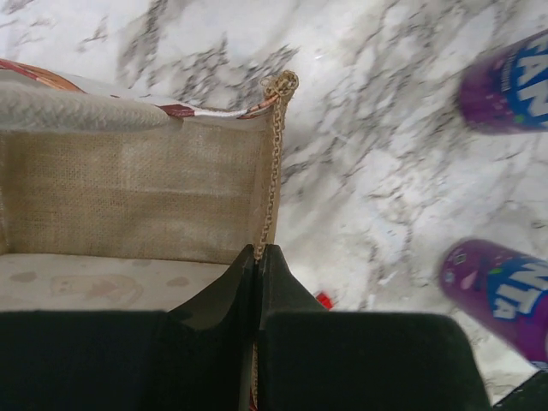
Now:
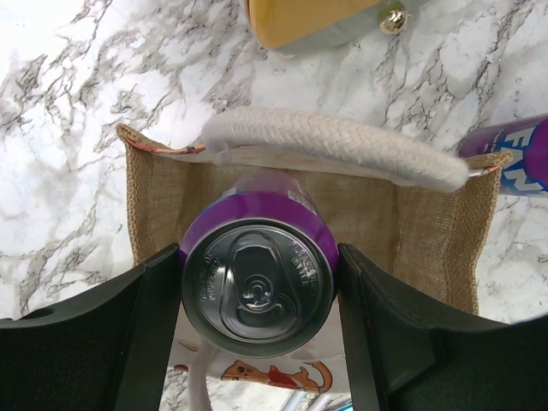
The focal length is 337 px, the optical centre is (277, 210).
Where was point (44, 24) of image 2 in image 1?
out of view
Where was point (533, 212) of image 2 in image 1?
[535, 168]
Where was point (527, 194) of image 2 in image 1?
[540, 125]
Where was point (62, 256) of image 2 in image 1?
out of view
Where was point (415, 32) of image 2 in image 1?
out of view
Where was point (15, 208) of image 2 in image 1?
out of view
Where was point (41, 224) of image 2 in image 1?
out of view
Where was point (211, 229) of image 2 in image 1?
moved
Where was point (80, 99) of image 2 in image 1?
out of view
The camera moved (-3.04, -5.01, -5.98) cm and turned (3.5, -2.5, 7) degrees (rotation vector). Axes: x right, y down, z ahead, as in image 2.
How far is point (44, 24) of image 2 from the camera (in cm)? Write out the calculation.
Same point in image 1: out of view, so can't triangulate
Depth by eye ≈ 31.4 cm
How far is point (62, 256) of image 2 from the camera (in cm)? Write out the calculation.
Same point in image 1: out of view, so can't triangulate
Depth by eye ≈ 33.4 cm
